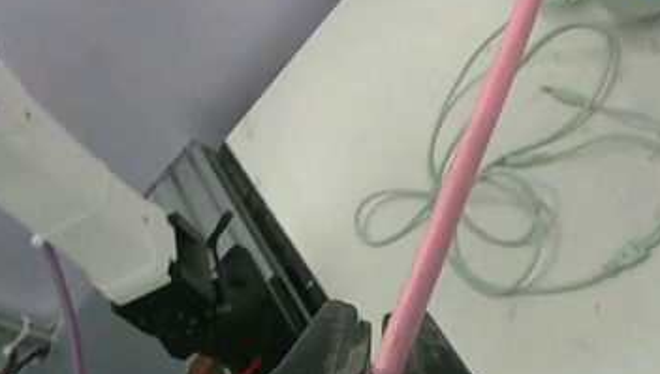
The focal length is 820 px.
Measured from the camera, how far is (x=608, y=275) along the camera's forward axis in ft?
1.715

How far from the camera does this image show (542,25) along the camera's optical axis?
65.9 cm

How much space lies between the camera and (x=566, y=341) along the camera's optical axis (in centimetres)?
52.3

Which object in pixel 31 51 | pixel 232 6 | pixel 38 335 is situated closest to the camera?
pixel 31 51

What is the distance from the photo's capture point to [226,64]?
0.900m

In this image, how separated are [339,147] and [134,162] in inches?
10.89

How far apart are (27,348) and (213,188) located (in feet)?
0.985

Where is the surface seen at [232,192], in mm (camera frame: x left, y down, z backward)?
(98, 7, -846)

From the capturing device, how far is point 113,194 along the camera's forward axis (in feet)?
1.861

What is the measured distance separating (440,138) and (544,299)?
7.32 inches

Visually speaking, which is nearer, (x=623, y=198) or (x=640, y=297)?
(x=640, y=297)

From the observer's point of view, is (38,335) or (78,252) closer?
(78,252)

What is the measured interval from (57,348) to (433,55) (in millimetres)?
540

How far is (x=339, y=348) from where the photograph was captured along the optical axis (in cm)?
11.4

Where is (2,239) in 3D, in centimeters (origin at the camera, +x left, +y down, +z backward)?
(34.6, 5.7, -89.3)

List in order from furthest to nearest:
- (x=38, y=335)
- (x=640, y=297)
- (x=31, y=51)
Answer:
(x=38, y=335) > (x=31, y=51) > (x=640, y=297)

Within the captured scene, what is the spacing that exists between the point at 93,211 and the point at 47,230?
0.032 meters

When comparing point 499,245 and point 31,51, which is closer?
point 499,245

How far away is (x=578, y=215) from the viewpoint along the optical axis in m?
0.559

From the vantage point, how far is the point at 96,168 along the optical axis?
557 millimetres

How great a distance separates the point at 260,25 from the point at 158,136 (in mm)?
166

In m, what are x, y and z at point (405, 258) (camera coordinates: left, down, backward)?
(-0.062, 0.058, -0.651)

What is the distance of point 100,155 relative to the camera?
2.956ft
